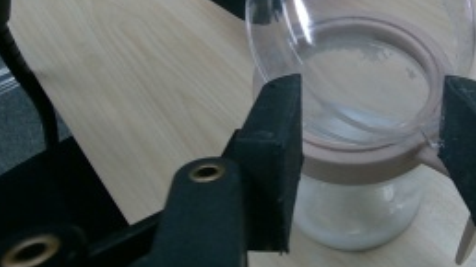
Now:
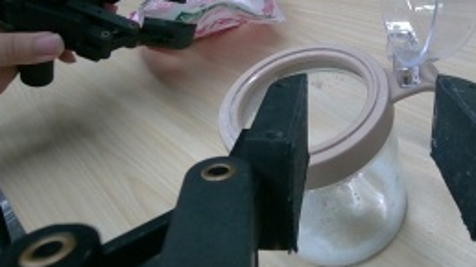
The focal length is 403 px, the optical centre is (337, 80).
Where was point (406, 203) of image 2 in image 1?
out of view
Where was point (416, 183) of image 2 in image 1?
out of view
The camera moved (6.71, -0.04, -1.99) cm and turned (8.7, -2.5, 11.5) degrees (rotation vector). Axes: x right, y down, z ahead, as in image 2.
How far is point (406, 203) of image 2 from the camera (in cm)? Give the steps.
In image 1: out of view, so can't triangulate
Depth by eye: about 22.9 cm
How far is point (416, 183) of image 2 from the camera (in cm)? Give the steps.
In image 1: out of view, so can't triangulate
Depth by eye: about 24.2 cm
